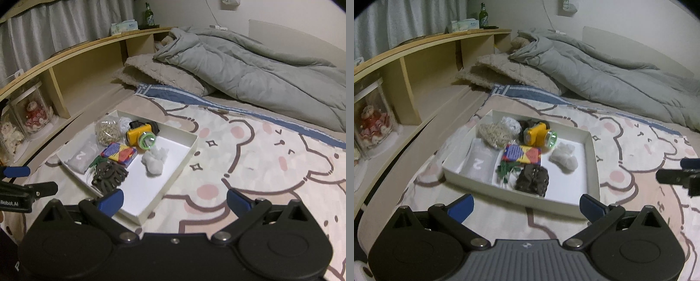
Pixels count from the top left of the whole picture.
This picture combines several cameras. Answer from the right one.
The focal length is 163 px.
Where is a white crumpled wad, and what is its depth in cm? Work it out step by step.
Location: (565, 156)
Edges: (554, 149), (577, 160)
Span in the image = sqrt((577 - 554)^2 + (160 - 149)^2) = 25 px
True span ≈ 6.3 cm
Distance from the camera = focal length * true span / span in the image = 163 * 6.3 / 25 = 41.1 cm
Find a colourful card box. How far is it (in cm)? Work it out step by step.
Location: (523, 154)
Edges: (504, 152), (541, 156)
Span in the image = sqrt((541 - 504)^2 + (156 - 152)^2) = 37 px
True span ≈ 8.8 cm
Distance from the camera = focal length * true span / span in the image = 163 * 8.8 / 37 = 38.8 cm
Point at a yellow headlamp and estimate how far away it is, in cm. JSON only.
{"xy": [538, 136], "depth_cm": 41.8}
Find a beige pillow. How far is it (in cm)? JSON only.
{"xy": [509, 71], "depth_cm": 62.0}
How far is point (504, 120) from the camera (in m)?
0.458
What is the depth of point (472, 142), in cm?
39.4
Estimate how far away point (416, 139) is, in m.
0.441
